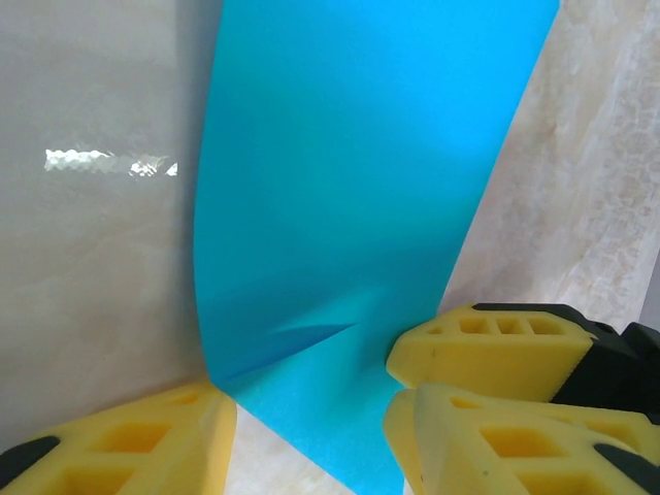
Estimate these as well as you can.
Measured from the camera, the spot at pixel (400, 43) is 4 in away.
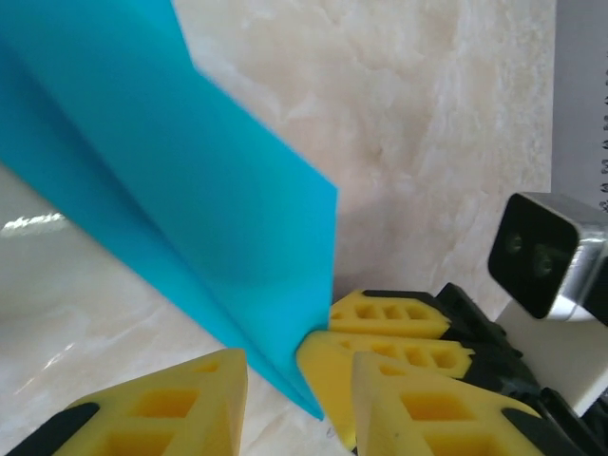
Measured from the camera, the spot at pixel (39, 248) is 4 in away.
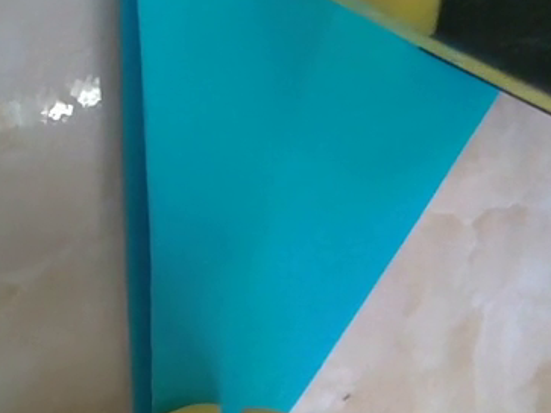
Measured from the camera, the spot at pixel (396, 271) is 5 in away.
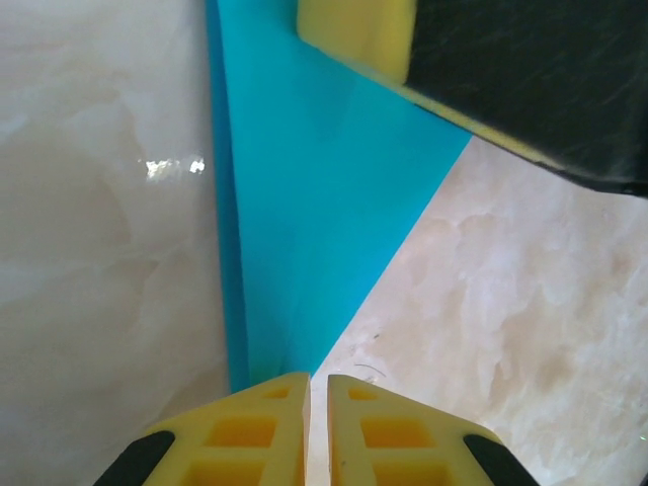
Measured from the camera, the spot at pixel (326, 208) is 4 in away.
